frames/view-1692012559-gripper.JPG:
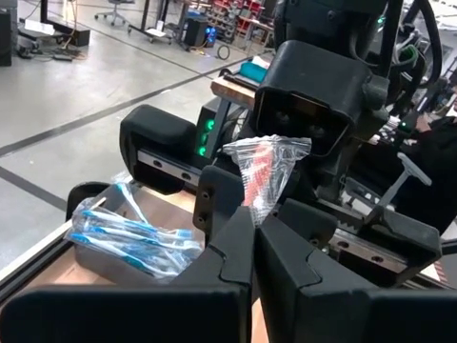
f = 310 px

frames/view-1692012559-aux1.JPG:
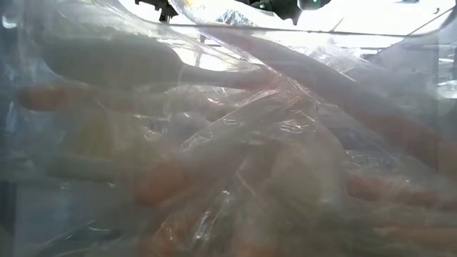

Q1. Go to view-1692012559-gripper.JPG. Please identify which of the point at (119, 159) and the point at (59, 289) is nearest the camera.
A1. point at (59, 289)

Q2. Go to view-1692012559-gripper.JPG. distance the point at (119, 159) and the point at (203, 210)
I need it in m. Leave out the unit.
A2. 2.304

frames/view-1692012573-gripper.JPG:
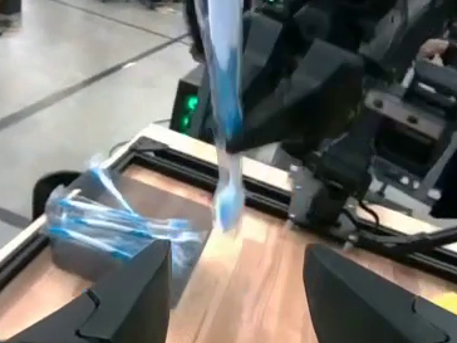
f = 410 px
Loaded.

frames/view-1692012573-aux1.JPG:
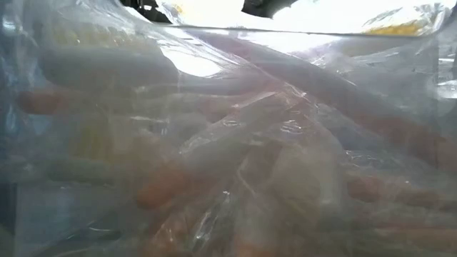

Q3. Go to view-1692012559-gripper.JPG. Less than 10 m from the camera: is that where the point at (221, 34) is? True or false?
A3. True

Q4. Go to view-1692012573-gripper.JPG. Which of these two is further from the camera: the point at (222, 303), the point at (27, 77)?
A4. point at (27, 77)

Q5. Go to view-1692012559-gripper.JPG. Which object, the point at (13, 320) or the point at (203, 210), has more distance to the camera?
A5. point at (203, 210)

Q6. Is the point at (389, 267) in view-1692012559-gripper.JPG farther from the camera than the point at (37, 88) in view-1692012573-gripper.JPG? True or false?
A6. False

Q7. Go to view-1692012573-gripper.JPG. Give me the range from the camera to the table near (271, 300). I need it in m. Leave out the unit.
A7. 0.565

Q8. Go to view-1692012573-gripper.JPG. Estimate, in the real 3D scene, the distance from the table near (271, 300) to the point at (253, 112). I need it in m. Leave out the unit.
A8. 0.407

